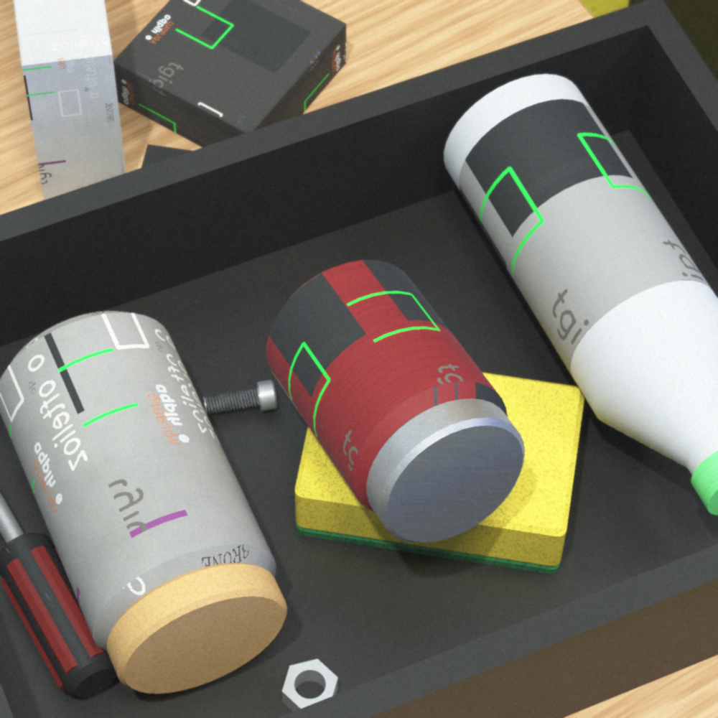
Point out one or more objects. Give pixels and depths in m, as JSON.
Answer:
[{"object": "box", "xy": [229, 65], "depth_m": 1.035}, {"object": "screwdriver", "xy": [51, 609], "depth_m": 0.890}]

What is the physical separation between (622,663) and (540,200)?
191 mm

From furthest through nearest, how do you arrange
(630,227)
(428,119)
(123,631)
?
1. (428,119)
2. (630,227)
3. (123,631)

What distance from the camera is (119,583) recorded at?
0.85 metres

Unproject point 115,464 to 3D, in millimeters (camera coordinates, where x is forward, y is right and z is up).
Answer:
(865, -91, -39)

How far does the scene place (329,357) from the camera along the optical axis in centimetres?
86.4

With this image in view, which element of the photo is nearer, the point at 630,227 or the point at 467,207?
the point at 630,227

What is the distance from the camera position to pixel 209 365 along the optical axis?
3.215 feet

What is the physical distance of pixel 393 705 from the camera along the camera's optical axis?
81.8 centimetres

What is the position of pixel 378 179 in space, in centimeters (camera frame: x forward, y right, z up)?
(100.1, 0.9, 7.8)

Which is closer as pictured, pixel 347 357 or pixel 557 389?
pixel 347 357

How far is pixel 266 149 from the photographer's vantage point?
95.2 centimetres

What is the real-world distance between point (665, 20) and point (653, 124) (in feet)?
0.17

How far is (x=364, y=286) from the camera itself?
0.88 metres

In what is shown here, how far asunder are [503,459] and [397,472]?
46mm

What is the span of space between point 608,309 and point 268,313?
16.5 centimetres

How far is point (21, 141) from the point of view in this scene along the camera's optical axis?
3.438 ft

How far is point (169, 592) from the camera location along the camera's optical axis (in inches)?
33.05
